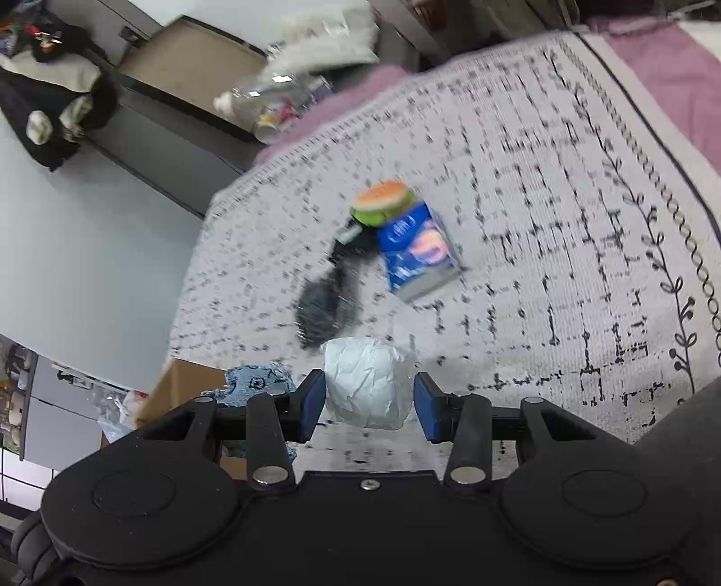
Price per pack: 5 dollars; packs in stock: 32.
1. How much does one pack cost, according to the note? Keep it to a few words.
5 dollars
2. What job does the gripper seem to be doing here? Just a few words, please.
Picking up a crumpled white object
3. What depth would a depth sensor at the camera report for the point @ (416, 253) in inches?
9.5 inches
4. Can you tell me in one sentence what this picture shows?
A black gripper holds a crumpled white object above a patterned cloth, where a toy burger, a blue package and a dark item lie, with a cardboard box nearby.
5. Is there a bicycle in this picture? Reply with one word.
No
